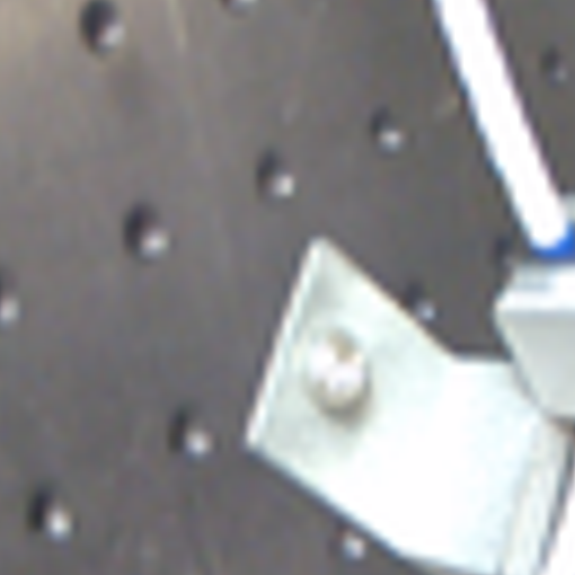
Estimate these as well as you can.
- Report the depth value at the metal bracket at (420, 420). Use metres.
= 0.166
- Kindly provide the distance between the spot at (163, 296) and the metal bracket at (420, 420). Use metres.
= 0.052
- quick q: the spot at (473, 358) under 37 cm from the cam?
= yes
